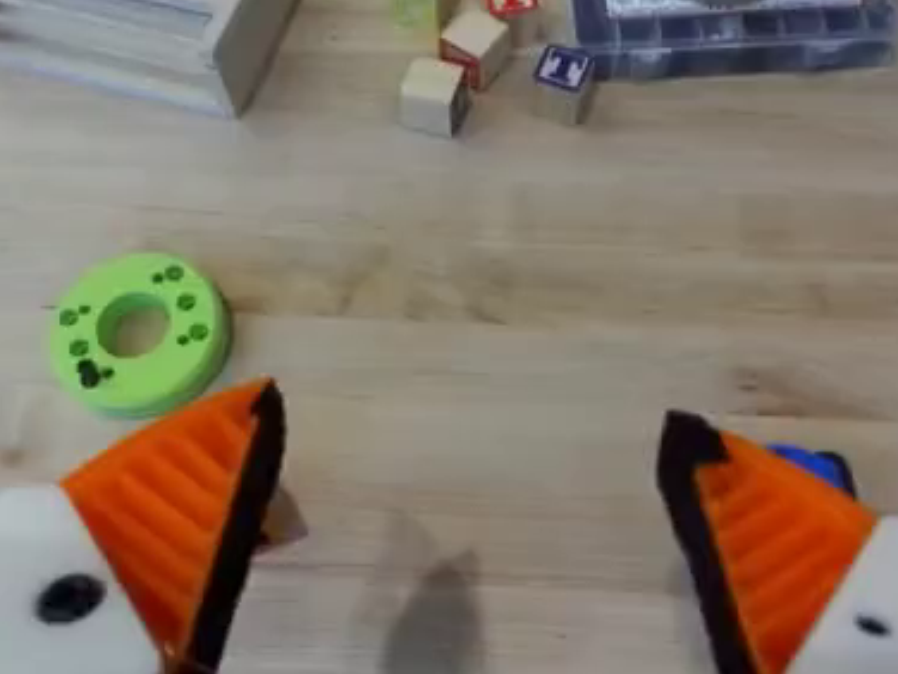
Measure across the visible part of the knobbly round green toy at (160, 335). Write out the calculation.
True size ≈ 9.0 cm
Opposite edges: (51, 335), (230, 335)
Size in the image = 230 - 51 = 179 px
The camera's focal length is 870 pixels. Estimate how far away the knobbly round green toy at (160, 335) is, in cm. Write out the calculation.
Depth = focal length · true size / size in the image = 870 · 9.0 / 179 = 43.7 cm
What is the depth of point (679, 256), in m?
0.479
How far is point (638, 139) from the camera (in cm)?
51.0
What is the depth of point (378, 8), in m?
0.552
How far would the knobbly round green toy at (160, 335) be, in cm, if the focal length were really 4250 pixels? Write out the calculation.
Depth = focal length · true size / size in the image = 4250 · 9.0 / 179 = 213.7 cm
